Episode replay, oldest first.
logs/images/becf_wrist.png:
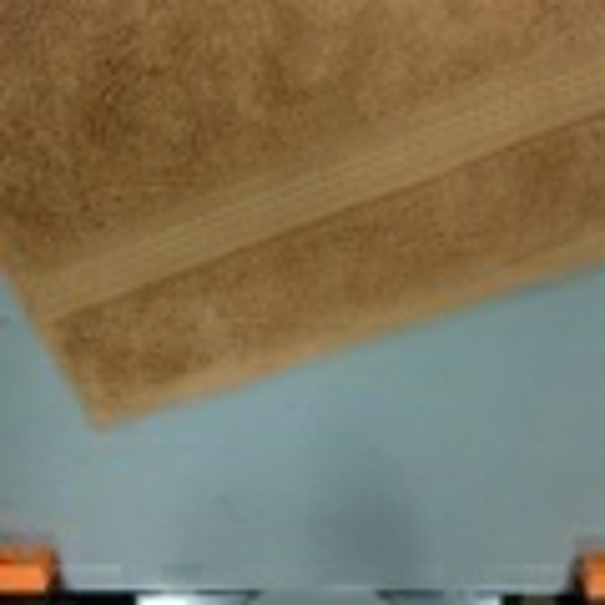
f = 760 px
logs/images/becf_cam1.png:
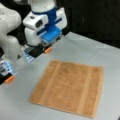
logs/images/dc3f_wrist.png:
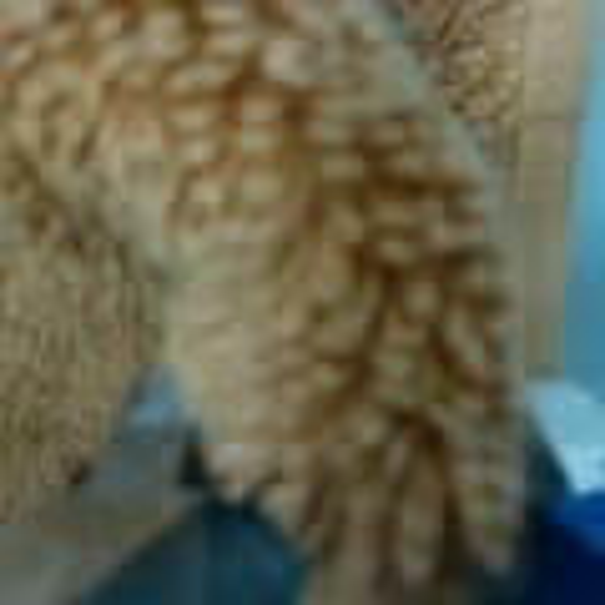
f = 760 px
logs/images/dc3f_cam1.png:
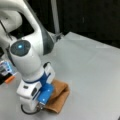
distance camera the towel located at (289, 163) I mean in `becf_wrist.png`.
Around 300 mm.
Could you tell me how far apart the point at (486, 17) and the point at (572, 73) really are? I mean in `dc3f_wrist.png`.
Somewhere around 12 mm.
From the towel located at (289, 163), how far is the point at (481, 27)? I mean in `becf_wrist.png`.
Just about 86 mm.
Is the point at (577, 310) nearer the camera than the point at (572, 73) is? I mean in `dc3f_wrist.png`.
no
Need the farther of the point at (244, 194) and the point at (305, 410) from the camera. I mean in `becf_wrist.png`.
Farther: the point at (305, 410)
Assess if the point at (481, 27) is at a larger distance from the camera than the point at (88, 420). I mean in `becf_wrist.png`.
no
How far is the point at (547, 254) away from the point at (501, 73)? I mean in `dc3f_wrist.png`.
~25 mm
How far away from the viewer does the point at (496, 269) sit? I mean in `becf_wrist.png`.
The point at (496, 269) sits about 317 mm away.
